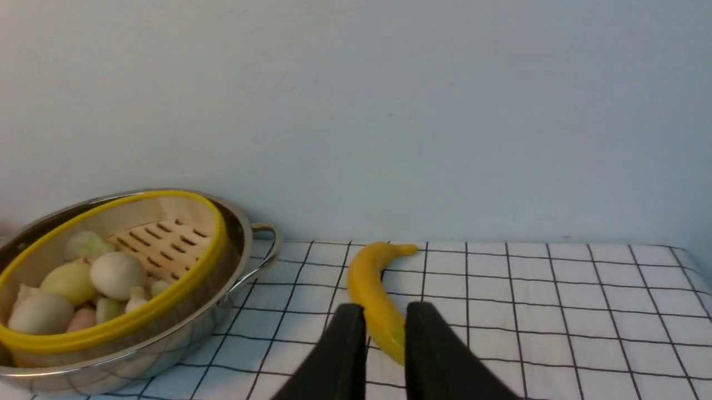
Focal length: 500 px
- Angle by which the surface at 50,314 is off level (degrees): 44
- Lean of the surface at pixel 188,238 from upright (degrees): 76
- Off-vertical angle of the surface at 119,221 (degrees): 16
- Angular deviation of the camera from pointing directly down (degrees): 60
